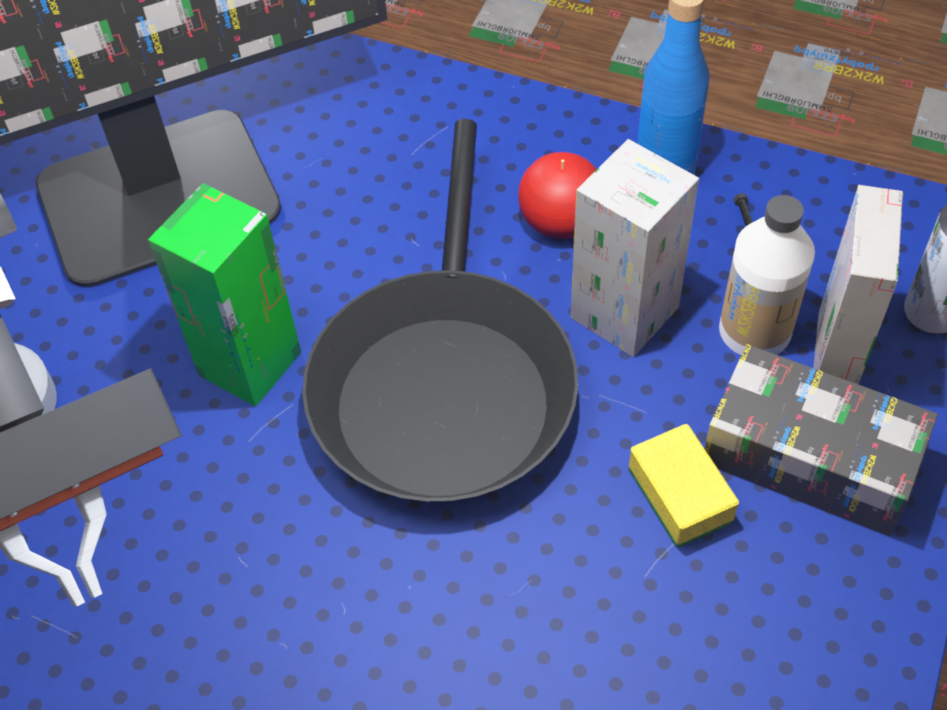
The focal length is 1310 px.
**Question:** I want to know how far point [838, 229] is from the camera. [m] Roughly is fine. Number only.
**Answer:** 1.3

**Question:** Based on this photo, what's the distance between point [921, 174] and point [648, 295]? [m] Roughly is fine. Number only.
**Answer:** 1.2

**Question:** Point [921, 174] and the box at [631, 245]: which is further from the camera?
**Answer:** point [921, 174]

**Question:** distance camera point [446, 465]
[m] Roughly is fine. Number only.
**Answer:** 1.1

**Question:** How much farther into the scene does point [934, 72] lie than point [104, 266]? [m] Roughly is fine. Number only.
**Answer:** 1.0

**Question:** point [716, 88] or point [648, 295] nearer to camera
**Answer:** point [648, 295]

**Question:** How far from the box at [631, 245] is point [934, 72]? [m] Roughly is fine. Number only.
**Answer:** 1.4

